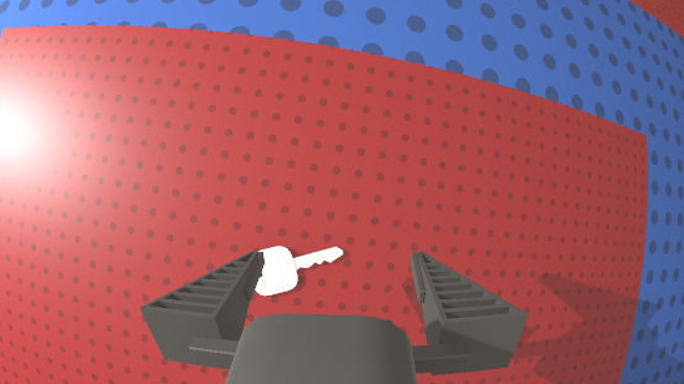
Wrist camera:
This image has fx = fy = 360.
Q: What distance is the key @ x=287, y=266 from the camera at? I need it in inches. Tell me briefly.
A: 8.1 in or so.
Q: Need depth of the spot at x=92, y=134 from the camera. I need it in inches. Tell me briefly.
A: Its depth is about 7.7 in.
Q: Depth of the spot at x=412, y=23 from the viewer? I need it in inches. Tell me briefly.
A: That's 9.1 in.
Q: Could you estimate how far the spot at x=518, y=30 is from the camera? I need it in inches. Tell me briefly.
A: Roughly 9.6 in from the viewpoint.
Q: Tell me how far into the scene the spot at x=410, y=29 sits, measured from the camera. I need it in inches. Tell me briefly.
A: 9.1 in.
